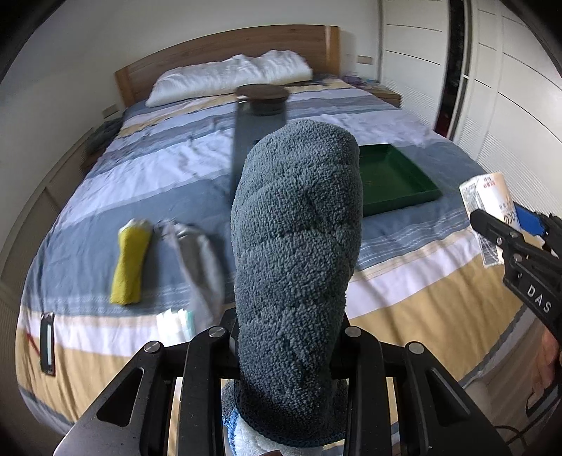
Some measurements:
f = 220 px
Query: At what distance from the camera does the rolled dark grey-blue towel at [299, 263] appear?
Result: Roughly 7.6 centimeters
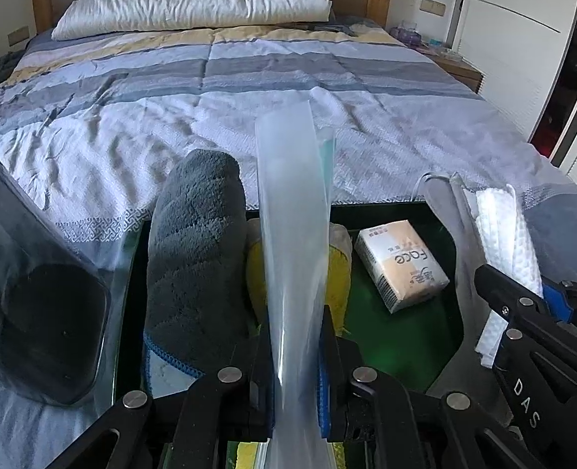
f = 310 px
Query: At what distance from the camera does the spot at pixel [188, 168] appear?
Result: Roughly 20.7 centimeters
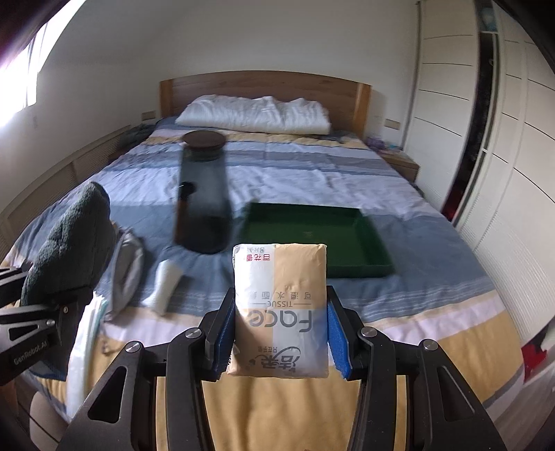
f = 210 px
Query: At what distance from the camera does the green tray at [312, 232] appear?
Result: Roughly 60.5 centimeters
